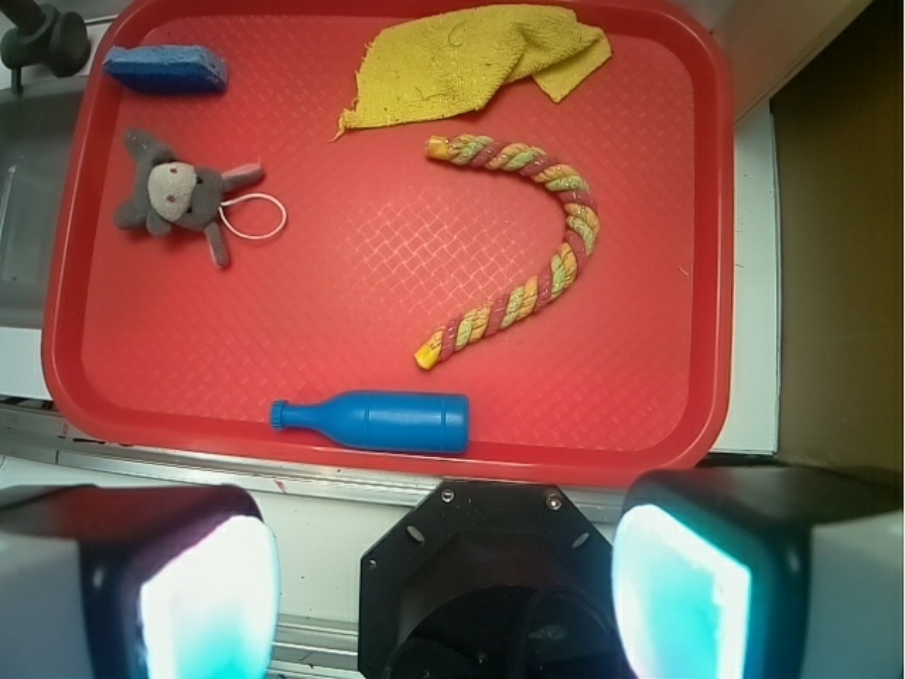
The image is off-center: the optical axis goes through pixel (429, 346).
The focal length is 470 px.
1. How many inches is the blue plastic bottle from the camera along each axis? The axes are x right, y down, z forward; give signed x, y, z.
(-1.1, 1.6, 9.9)
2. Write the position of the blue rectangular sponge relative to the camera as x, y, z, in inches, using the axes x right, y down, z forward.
(-6.6, -7.0, 11.0)
